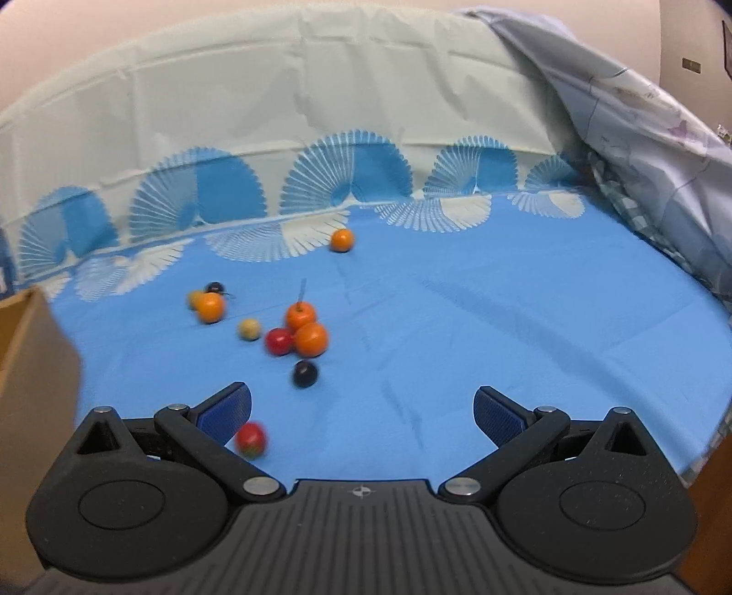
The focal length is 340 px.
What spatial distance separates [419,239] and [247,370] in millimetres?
350

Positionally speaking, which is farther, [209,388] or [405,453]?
[209,388]

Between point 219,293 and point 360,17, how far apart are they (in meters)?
0.582

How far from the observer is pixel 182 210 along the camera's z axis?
0.557 metres

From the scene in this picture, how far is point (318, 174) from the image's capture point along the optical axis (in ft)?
2.015

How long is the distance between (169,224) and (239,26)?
0.402m

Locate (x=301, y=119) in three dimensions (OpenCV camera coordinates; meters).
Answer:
(-0.112, -0.345, 0.559)

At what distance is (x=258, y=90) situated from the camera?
0.510 m

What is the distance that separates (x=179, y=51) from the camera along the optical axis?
0.423m

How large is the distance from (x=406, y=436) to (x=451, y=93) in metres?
0.666

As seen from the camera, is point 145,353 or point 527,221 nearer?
point 145,353

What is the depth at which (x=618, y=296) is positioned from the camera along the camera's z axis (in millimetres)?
434

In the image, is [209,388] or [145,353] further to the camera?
[145,353]

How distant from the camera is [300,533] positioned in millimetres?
45

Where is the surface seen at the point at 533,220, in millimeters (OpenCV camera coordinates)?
(348, -176, 624)

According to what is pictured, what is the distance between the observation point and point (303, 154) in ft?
1.929

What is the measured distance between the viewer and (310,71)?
52.0 cm

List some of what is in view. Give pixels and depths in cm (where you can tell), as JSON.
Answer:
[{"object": "crumpled grey-blue sheet", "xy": [641, 137]}, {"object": "open cardboard box", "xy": [28, 348]}, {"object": "blue cloth", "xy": [503, 330], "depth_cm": 38.9}]
